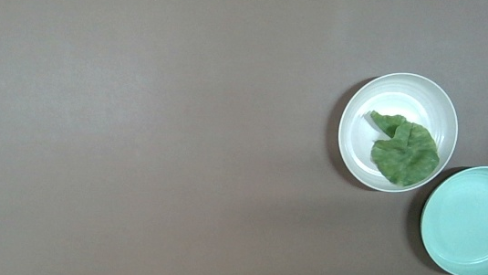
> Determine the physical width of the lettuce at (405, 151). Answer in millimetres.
about 109 mm
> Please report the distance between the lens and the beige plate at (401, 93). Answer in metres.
about 0.59 m
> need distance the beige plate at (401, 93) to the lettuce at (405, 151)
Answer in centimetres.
about 10 cm
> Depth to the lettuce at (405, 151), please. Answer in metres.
about 0.60 m
